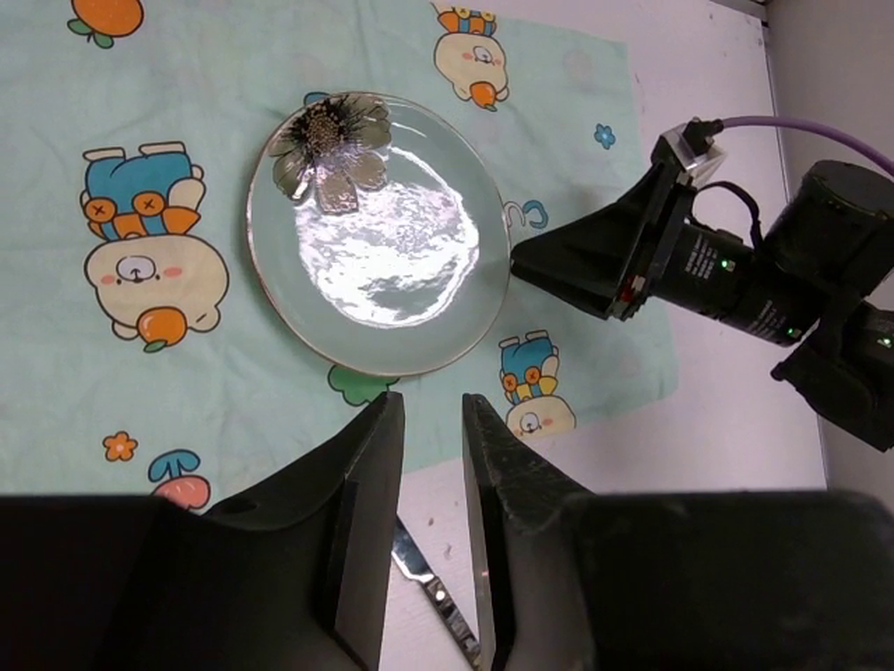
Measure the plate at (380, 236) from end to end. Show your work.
True size ≈ 19.9 cm
Edge pixels: (378, 94), (378, 375)
Size in the image = 375 − 94 = 281 px
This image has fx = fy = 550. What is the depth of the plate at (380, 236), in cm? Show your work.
Distance = focal length × true size / size in the image = 550 × 19.9 / 281 = 39.0 cm
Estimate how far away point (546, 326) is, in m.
0.47
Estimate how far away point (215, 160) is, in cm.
33.5
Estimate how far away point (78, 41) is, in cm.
30.3
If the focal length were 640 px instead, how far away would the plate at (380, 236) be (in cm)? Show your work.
Distance = focal length × true size / size in the image = 640 × 19.9 / 281 = 45.3 cm
